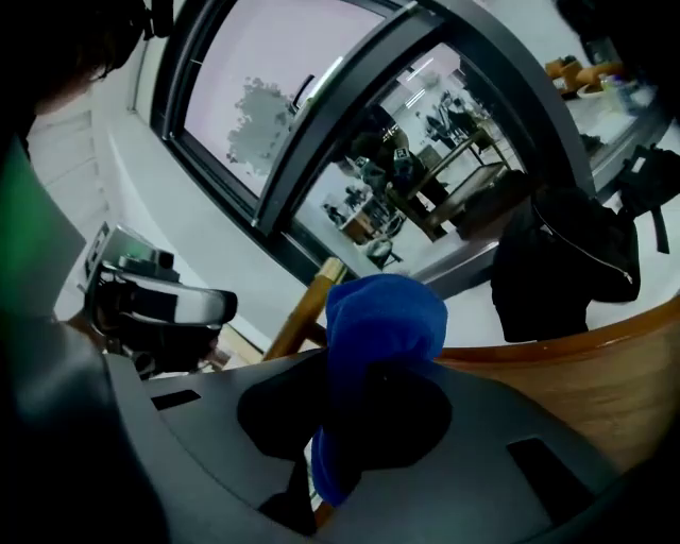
Query: i need the depth for pixel [282, 376]
In millimeters, please.
Result: 60 mm.
Query: Depth to the blue cloth at [384, 319], please. In millimeters, please.
Result: 80 mm.
Query: How far from the camera would you say pixel [441, 277] is, in millimeters?
Result: 538 mm.
Query: How far would I have to move to get from pixel [253, 281] to the blue cloth at [384, 319] in a straight line, in millimeters?
Result: 555 mm.
Query: Where along the depth axis is pixel [253, 281], counting from the camera, in millimeters?
Result: 514 mm.
Query: Need to know the nearer one: pixel [302, 253] or pixel [299, 196].
Result: Pixel [299, 196].
Query: In this picture, how far from the camera is pixel [434, 273], in millimeters?
Result: 594 mm.
